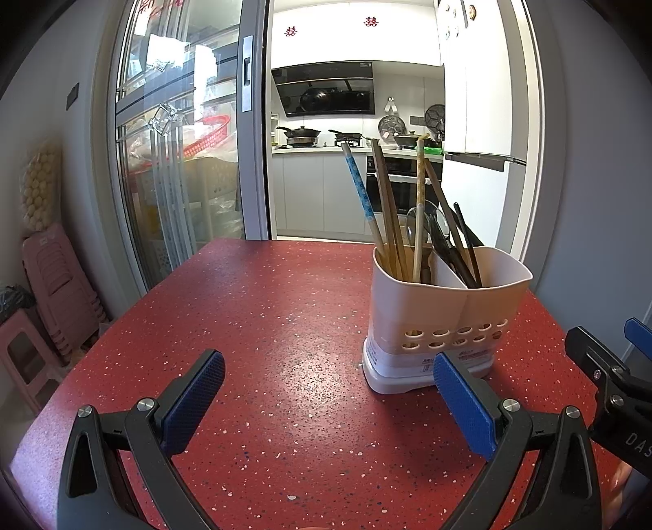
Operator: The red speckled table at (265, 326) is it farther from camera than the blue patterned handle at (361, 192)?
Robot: Yes
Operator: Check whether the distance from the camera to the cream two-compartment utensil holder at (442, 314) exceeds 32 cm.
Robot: No
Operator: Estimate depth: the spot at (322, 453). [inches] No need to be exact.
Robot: 7 in
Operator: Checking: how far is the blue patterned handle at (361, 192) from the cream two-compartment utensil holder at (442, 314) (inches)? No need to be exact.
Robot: 5 in
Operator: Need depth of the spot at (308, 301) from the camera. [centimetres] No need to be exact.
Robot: 39 cm
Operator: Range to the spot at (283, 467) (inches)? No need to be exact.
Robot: 7 in
